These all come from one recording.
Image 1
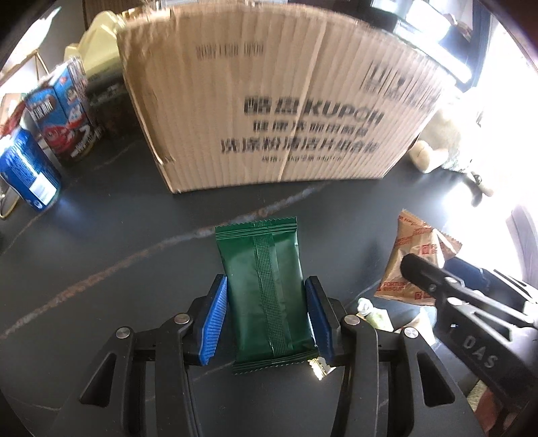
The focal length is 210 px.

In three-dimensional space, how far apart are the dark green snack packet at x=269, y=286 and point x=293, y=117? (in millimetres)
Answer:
108
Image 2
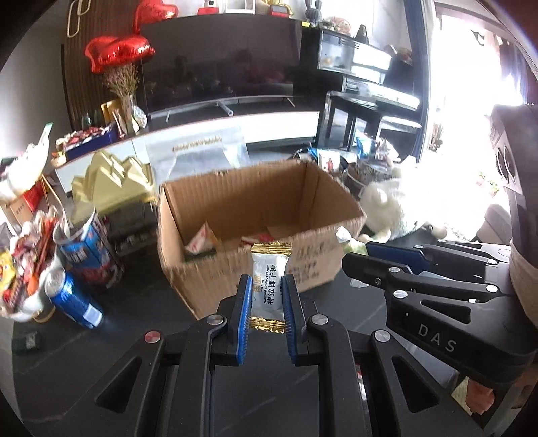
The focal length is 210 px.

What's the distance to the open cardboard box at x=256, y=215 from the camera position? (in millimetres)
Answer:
366
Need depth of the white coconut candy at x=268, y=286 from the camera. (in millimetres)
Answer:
120
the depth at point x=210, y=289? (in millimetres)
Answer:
213
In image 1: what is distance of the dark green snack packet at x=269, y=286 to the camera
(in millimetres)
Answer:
119
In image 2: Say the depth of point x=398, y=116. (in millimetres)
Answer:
1393
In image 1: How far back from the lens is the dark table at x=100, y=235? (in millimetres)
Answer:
153
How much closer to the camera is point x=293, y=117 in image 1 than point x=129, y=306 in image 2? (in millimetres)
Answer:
158
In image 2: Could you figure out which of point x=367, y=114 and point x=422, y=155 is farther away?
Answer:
point x=422, y=155
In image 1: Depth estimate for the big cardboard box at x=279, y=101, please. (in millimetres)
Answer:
107
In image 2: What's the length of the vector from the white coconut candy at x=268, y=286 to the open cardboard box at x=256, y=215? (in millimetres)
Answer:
253
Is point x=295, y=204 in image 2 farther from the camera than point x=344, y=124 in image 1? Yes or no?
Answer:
yes
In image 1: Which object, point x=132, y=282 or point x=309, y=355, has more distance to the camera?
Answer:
point x=132, y=282
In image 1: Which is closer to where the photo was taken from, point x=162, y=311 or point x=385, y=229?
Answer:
point x=162, y=311
